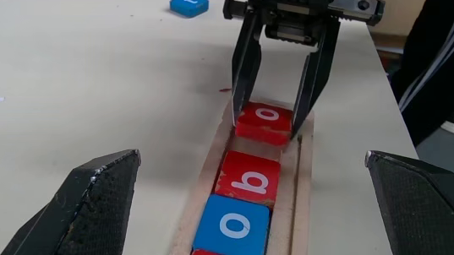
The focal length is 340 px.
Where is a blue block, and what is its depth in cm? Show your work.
Position in the image: (233, 225)
Edge pixels: (200, 221), (266, 236)
Apparent span = √((266 - 200)² + (236 - 221)²) = 68 px
Actual span ≈ 3.1 cm
Distance = focal length · actual span / apparent span = 340 · 3.1 / 68 = 15.5 cm
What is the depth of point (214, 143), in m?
0.20
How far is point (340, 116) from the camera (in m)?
0.24
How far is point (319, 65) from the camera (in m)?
0.19
